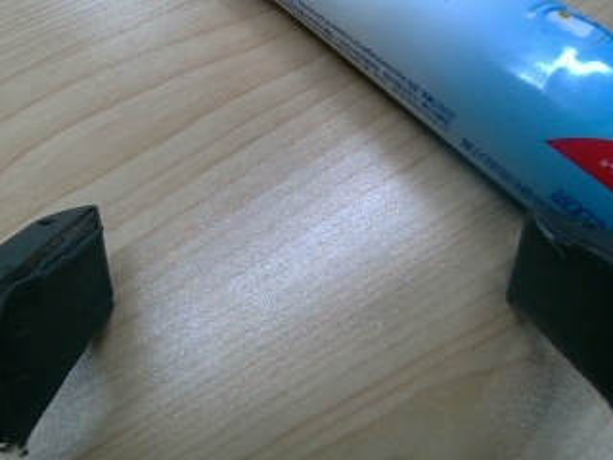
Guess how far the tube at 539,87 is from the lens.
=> 8.8 centimetres
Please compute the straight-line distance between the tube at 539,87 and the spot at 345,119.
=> 4.9 centimetres
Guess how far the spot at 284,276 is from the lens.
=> 10.2 centimetres
